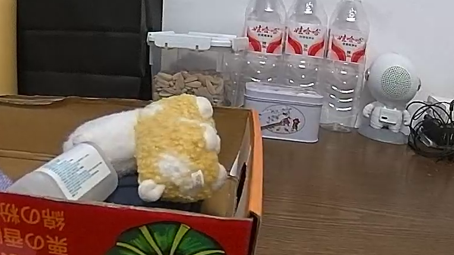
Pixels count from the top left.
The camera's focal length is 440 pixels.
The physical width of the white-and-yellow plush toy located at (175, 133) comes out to 2.1 inches.
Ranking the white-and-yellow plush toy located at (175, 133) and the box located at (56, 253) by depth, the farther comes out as the white-and-yellow plush toy.
